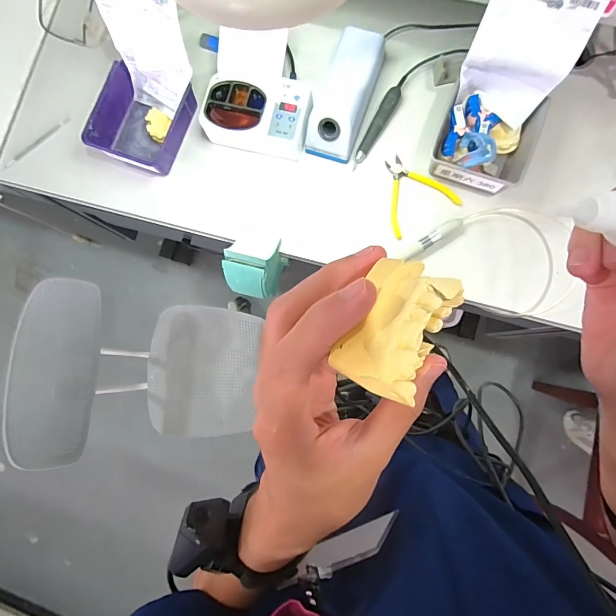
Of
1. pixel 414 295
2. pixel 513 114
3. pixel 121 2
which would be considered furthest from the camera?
pixel 513 114

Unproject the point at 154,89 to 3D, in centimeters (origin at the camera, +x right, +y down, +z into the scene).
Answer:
(-28.9, -41.0, 67.6)

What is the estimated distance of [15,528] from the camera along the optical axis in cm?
149.6

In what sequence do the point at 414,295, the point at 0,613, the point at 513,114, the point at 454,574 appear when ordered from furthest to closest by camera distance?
the point at 0,613, the point at 513,114, the point at 454,574, the point at 414,295

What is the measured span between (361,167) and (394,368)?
24.32 inches

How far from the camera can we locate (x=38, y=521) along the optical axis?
1516 mm

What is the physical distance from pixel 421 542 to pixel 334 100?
646 mm

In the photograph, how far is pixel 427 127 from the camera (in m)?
0.676

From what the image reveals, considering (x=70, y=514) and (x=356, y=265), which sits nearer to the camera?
(x=356, y=265)

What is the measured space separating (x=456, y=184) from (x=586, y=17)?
265 mm

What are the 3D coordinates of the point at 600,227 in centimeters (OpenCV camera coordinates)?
(11.4, -3.1, 14.0)

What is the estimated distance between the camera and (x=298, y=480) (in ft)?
0.551

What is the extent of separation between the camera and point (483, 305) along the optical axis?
0.661m

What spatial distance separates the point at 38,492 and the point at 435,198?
6.178 feet

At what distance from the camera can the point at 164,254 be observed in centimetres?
150.9

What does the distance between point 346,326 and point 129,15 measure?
2.362 feet

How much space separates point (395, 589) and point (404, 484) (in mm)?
108

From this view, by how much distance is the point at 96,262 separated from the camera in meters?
1.513

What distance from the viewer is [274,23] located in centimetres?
30.0

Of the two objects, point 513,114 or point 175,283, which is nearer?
point 513,114

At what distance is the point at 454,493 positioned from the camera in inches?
12.75

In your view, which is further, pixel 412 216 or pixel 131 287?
pixel 131 287

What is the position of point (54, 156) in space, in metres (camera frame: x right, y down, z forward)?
(-0.502, -0.301, 0.714)
